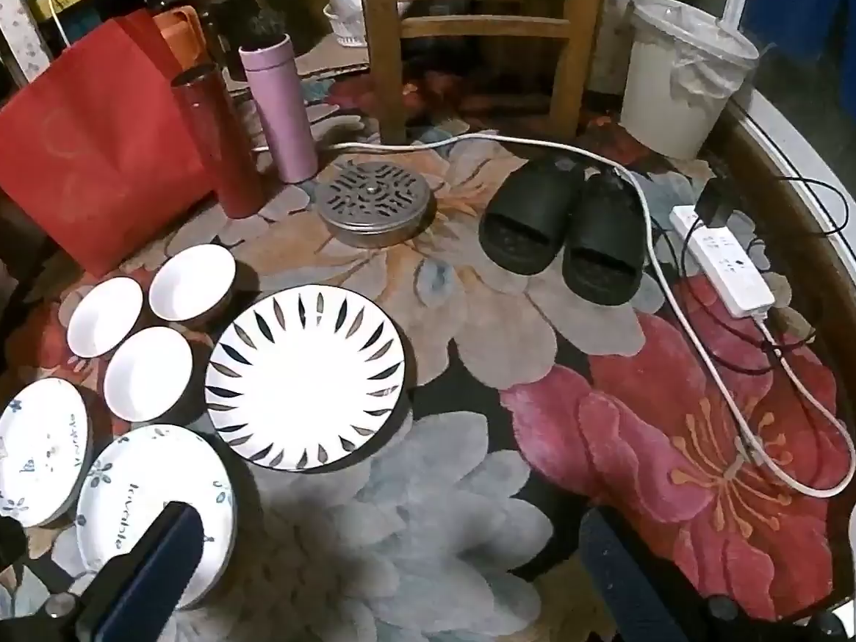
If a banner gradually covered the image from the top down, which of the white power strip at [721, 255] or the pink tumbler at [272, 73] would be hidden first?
The pink tumbler.
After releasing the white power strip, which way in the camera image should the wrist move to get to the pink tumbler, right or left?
Left.
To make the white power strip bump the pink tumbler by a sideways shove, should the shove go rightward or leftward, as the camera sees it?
Leftward.
